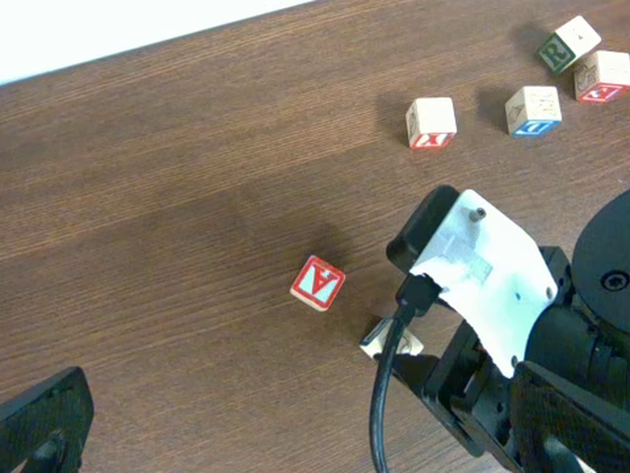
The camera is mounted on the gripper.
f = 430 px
Q: What translation, sideways and vertical only, points the jaws at the block at column 431, row 120?
[A] right 10 cm; up 1 cm
[B] left 10 cm; up 1 cm
A: [A]
Q: Estimate how much forward motion is left before the fingertips come level with the block at column 431, row 120.
[A] 28 cm
[B] 18 cm
[C] 11 cm
A: [A]
Q: How far left or right should I steer the arm to line up with the blue-edged end cube at column 533, row 111?
[A] left 19 cm
[B] right 19 cm
A: [B]
Q: What is the full left/right, up/down, forward/back move of the jaws toward the red-faced cube at column 604, row 70?
[A] left 26 cm; up 4 cm; forward 32 cm
[B] right 26 cm; up 4 cm; forward 32 cm
[C] left 26 cm; down 4 cm; forward 32 cm
[D] right 26 cm; down 4 cm; forward 32 cm
A: [B]
Q: find the forward offset of the blue-edged end cube at column 533, row 111 from the fingertips along the gripper's pointing direction
[A] 58 cm
[B] 29 cm
A: [B]
